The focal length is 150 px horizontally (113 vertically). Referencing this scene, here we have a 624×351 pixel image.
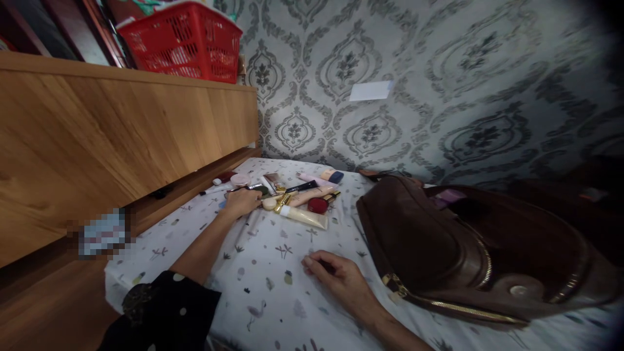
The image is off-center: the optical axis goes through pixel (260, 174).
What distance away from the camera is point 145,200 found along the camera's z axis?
455 mm

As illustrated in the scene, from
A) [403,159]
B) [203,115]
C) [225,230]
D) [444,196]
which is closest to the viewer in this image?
[225,230]

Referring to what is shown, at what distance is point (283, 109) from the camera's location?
2.526 ft

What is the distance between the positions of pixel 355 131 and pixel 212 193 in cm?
73.8

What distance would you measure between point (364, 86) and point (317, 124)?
0.236 meters

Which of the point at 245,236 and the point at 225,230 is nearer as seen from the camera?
the point at 225,230

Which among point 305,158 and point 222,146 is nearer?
point 222,146

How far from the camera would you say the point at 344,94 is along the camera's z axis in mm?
652

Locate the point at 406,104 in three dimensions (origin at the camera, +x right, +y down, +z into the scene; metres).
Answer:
(0.574, -0.369, 0.606)

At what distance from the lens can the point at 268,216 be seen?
0.428 meters

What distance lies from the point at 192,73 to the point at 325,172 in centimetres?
63.7

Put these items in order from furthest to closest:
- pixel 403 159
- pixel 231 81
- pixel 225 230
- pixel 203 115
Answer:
1. pixel 403 159
2. pixel 231 81
3. pixel 203 115
4. pixel 225 230

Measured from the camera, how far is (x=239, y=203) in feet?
1.190

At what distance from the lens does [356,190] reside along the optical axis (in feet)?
1.733

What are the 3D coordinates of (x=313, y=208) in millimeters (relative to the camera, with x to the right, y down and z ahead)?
(151, 126, 432)

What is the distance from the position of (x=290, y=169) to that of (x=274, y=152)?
299 mm

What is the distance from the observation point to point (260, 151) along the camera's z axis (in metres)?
0.947

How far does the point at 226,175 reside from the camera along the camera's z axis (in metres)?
0.635

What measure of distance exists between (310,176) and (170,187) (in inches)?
19.72

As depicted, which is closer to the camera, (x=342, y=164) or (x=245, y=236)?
(x=245, y=236)

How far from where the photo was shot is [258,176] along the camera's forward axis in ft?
2.077

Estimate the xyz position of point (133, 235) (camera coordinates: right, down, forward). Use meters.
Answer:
(-0.287, 0.181, 0.350)

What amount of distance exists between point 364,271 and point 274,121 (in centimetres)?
82.6
